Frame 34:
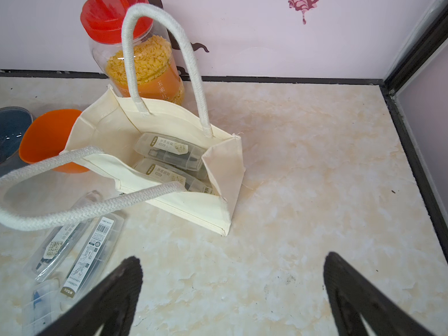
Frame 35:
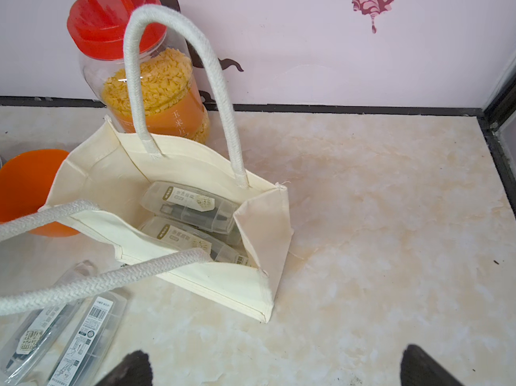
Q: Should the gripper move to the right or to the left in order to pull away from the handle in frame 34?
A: right
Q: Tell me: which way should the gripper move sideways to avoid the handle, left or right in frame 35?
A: right
